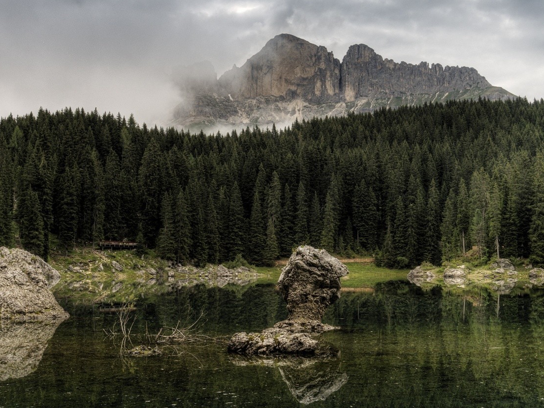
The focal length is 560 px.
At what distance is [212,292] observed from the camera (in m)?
73.6

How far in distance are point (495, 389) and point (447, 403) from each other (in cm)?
297

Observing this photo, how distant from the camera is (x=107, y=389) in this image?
2067 centimetres

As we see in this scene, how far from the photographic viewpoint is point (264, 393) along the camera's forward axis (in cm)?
2008

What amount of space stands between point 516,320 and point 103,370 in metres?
30.2

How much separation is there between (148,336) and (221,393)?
12.4 meters

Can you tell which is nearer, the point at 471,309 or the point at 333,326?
the point at 333,326

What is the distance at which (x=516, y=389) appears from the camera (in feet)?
66.0

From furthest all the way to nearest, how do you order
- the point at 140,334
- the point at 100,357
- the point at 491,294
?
the point at 491,294, the point at 140,334, the point at 100,357

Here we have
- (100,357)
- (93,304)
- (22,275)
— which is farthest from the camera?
(93,304)

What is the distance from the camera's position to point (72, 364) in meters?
25.4

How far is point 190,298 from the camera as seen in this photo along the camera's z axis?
62.7 metres

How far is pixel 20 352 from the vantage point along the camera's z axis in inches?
1129

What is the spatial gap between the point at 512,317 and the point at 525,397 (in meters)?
25.7

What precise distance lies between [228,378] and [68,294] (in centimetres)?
5087

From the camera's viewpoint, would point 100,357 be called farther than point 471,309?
No

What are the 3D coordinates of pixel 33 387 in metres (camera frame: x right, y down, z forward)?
(-9.04, 6.94, 20.96)

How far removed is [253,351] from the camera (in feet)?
94.1

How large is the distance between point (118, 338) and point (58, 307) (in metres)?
15.9

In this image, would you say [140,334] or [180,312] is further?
[180,312]

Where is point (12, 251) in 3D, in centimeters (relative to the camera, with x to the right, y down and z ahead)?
(-2476, 459, 5365)

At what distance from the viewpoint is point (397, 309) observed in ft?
162

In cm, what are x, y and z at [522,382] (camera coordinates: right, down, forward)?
(962, 685, 2124)
